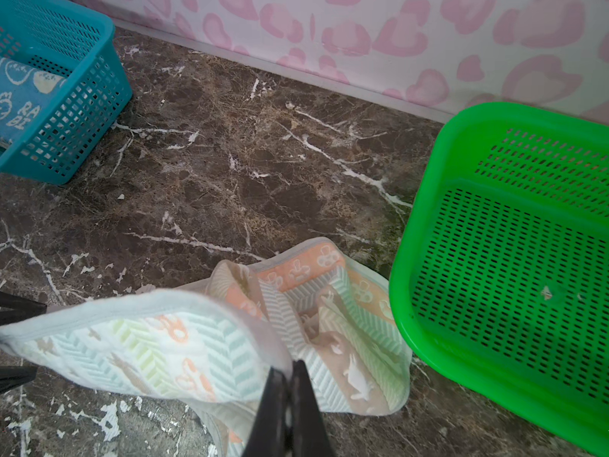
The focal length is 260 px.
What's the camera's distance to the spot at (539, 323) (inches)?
Measured from the camera, the spot at (539, 323) is 12.3 inches away.

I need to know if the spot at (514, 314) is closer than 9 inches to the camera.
No

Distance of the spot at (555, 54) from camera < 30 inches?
Yes

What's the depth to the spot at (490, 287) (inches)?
Relative to the camera, the spot at (490, 287) sits at a depth of 12.7 inches.

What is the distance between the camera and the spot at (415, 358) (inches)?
The camera is separated from the spot at (415, 358) by 12.1 inches.

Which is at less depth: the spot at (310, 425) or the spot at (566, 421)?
Weighing the spot at (310, 425) against the spot at (566, 421) for camera distance, the nearer is the spot at (310, 425).

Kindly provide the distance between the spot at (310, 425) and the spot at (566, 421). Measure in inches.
Straight-line distance, the spot at (310, 425) to the spot at (566, 421): 10.0 inches.

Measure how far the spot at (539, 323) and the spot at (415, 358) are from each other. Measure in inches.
Between the spot at (539, 323) and the spot at (415, 358), the distance is 5.7 inches.

